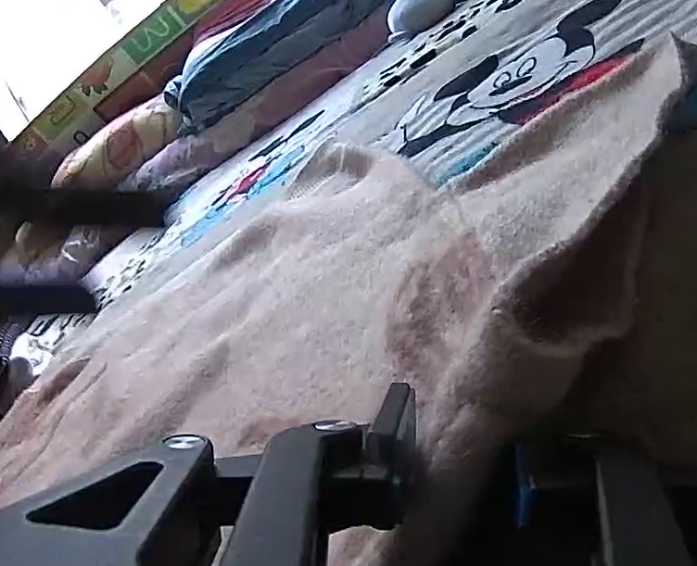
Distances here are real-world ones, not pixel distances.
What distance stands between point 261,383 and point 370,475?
0.15 metres

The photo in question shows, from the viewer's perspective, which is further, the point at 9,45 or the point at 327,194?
the point at 9,45

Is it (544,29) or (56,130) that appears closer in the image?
(544,29)

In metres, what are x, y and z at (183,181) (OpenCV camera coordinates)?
(-0.333, -0.198, 1.343)

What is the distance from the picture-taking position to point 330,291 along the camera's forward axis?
29.4cm

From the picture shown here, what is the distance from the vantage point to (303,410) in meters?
0.20

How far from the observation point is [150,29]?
5.516 feet

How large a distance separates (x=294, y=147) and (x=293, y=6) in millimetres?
622

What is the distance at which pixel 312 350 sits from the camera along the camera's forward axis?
0.767 feet

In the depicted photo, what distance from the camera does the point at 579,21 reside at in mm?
430

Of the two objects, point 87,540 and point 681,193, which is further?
point 681,193

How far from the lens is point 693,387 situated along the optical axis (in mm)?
124

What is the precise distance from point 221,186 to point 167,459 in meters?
0.92

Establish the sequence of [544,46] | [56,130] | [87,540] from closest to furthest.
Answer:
1. [87,540]
2. [544,46]
3. [56,130]

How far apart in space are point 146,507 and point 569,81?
13.39 inches

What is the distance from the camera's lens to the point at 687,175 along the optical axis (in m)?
0.18

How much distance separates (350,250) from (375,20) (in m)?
1.03

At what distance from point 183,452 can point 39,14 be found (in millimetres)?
2074

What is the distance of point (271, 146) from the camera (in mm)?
1017

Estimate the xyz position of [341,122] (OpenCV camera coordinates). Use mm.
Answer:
(-9, -170, 723)

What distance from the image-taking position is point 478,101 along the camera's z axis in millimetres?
422

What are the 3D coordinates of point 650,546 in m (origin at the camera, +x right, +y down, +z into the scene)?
(0.030, 0.028, 0.063)

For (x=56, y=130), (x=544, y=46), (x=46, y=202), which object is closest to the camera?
(x=46, y=202)
